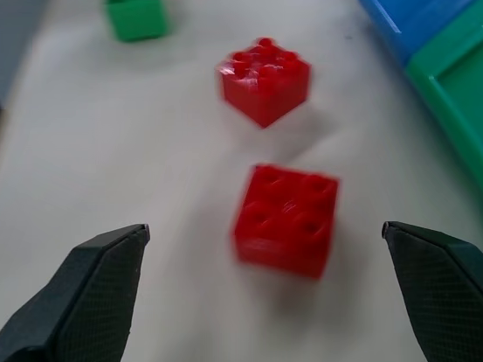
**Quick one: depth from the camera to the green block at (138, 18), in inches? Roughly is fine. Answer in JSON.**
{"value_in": 8}

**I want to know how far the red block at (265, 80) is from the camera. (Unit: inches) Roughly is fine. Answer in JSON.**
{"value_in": 6}

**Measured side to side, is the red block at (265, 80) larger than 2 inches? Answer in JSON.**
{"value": false}

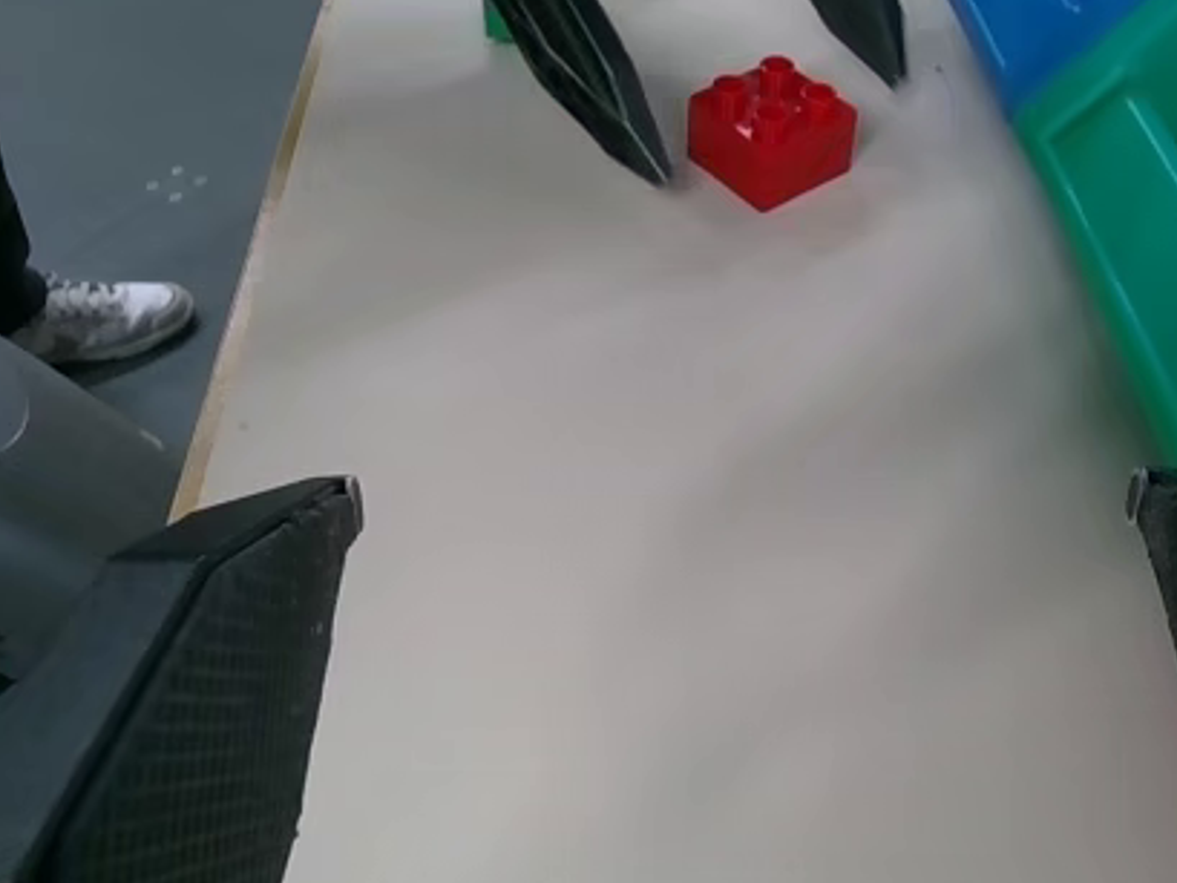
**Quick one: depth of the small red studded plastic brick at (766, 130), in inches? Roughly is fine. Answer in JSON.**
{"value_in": 11}

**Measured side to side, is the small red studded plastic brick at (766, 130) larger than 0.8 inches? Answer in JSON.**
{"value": true}

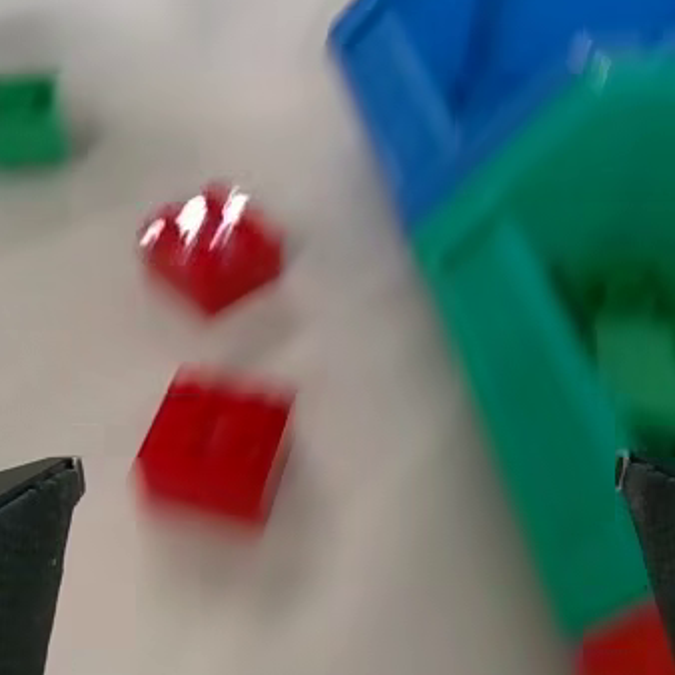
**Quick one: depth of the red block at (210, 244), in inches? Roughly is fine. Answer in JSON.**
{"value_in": 9}

